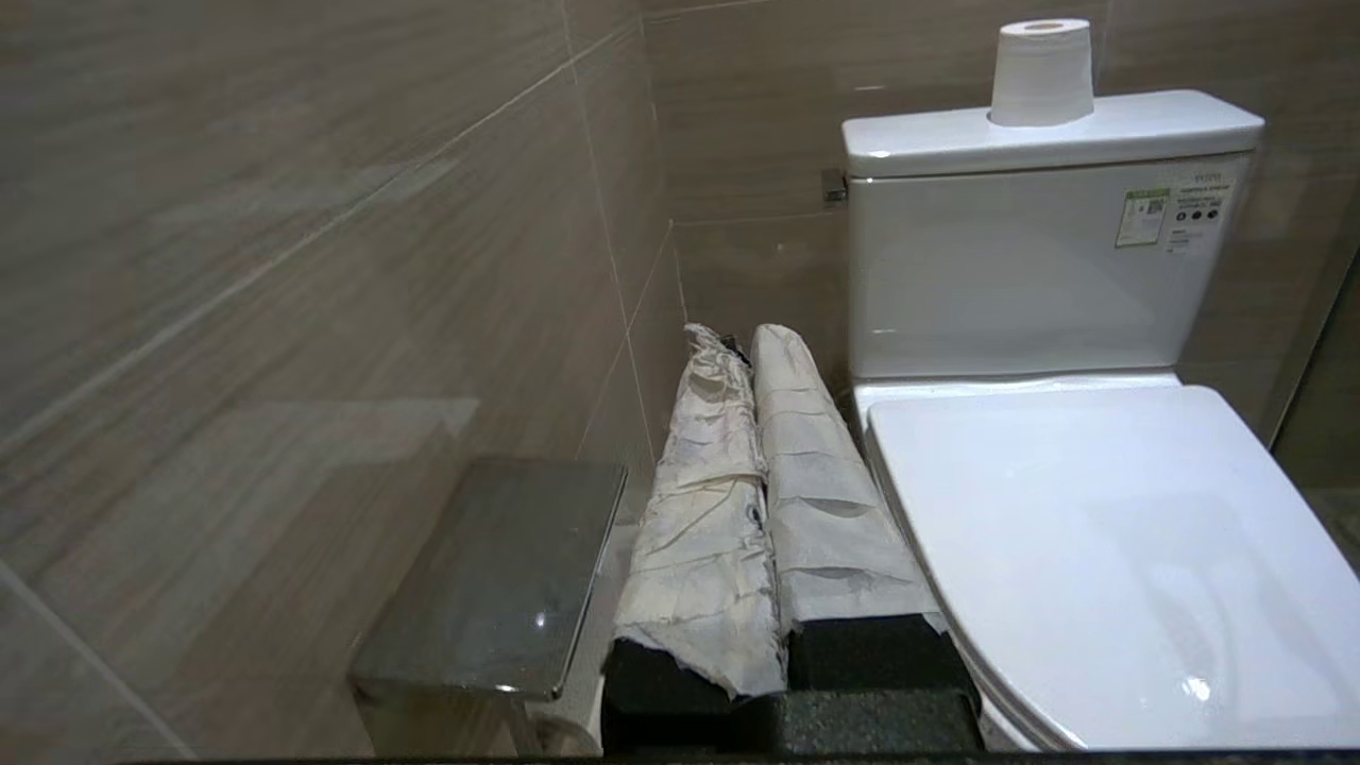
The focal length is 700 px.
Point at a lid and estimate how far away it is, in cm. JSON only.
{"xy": [1173, 123], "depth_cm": 73.7}
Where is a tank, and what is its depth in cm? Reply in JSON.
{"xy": [1036, 232], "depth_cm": 79.5}
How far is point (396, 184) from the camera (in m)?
0.379
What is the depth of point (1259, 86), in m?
0.905
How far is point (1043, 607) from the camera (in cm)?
60.0
